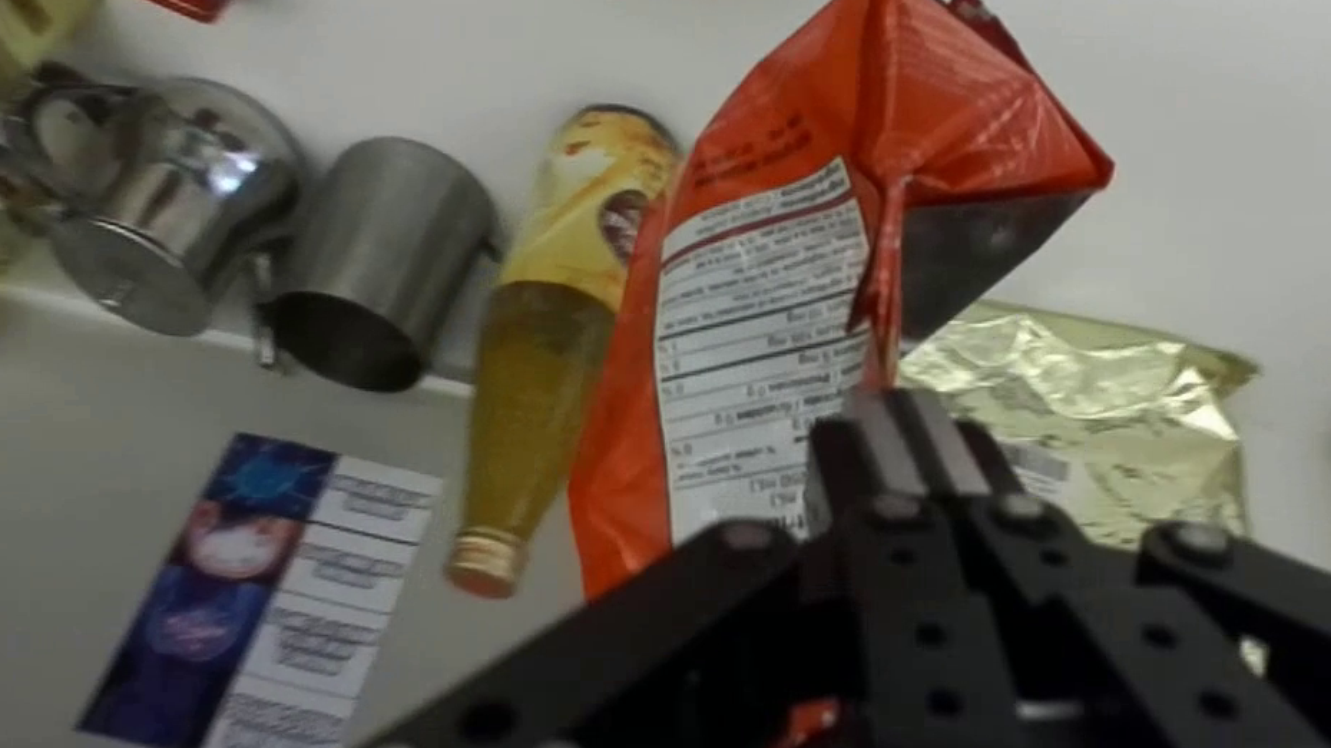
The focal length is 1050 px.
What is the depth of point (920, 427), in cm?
15.4
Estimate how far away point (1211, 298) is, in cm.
60.3
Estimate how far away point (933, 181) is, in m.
0.187
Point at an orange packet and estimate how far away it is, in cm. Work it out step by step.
Location: (767, 221)
Opposite edges: (574, 539), (1008, 35)
Size in pixels = sqrt((1008 - 574)**2 + (539 - 35)**2) = 665 px
Actual size ~ 12.7 cm
Distance = focal length * actual size / size in pixels = 1050 * 12.7 / 665 = 20.1 cm
